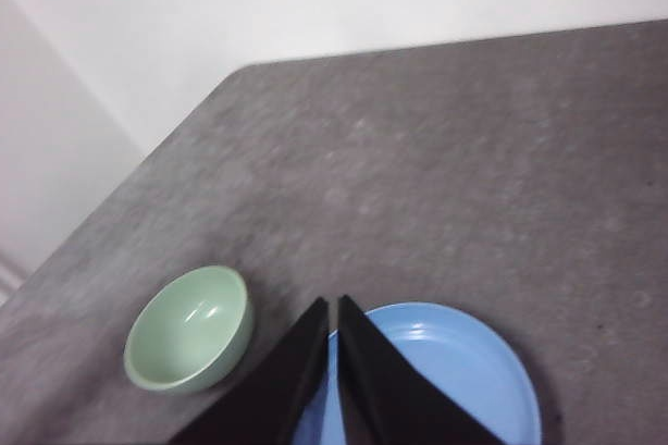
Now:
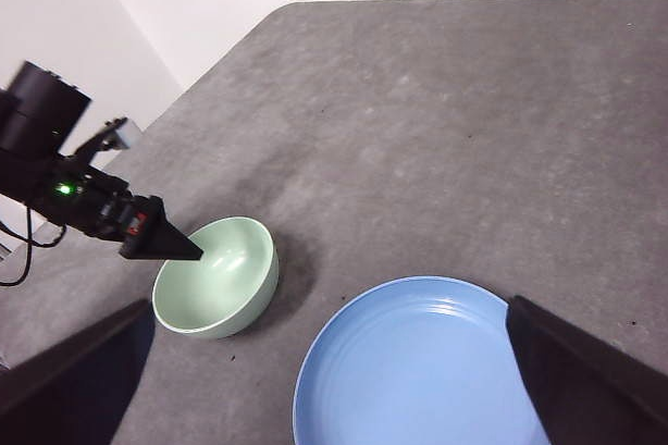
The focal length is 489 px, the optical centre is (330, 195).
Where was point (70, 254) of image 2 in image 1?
[39, 325]
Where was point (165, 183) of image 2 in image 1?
[133, 244]
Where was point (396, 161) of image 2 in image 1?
[360, 199]
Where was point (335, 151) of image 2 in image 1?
[301, 196]
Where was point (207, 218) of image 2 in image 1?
[177, 272]
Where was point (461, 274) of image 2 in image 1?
[433, 299]
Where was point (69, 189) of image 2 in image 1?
moved
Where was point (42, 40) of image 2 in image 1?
[1, 118]
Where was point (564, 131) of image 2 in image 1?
[512, 155]
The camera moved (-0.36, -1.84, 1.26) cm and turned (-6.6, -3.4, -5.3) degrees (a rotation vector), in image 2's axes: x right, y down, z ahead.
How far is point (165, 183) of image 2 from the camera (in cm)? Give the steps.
Match in image 1: (133, 244)
Lens distortion: small
Without the rotation = (133, 244) rotated by (6.6, 3.4, 5.3) degrees = (165, 171)
Parallax in y = 171 - 183 = -12 px
Pixels from centre = 171 - 195 = -24 px
Depth = (focal length * move down - pixels from centre * move ahead) / parallax = (489 * (-1.84) - (-24) * 1.26) / (-12) = (-899.76 - (-30.24)) / (-12) = -869.52 / (-12) = 72.5 cm
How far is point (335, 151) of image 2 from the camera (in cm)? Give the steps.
Match in image 1: (301, 196)
Lens distortion: small
Without the rotation = (301, 196) rotated by (6.6, 3.4, 5.3) degrees = (333, 138)
Parallax in y = 138 - 151 = -13 px
Pixels from centre = 138 - 195 = -57 px
Depth = (focal length * move down - pixels from centre * move ahead) / parallax = (489 * (-1.84) - (-57) * 1.26) / (-13) = (-899.76 - (-71.82)) / (-13) = -827.94 / (-13) = 63.7 cm
